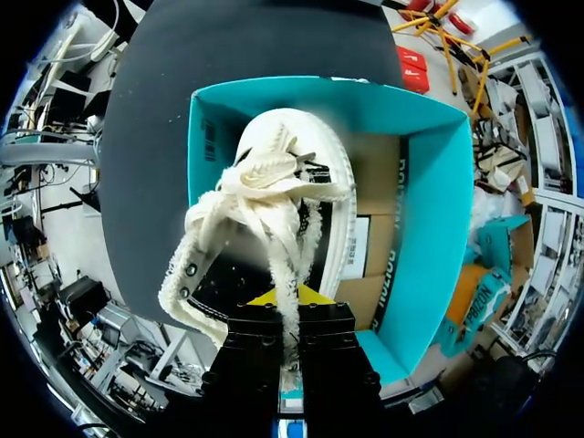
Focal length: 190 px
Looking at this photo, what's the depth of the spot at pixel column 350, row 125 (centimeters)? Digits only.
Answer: 24.8
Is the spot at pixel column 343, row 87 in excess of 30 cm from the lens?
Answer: No.
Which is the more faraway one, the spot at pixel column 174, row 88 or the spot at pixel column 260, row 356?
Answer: spot at pixel column 174, row 88
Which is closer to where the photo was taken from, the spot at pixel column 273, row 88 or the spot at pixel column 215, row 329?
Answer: spot at pixel column 215, row 329
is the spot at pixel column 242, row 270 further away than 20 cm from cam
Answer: No.
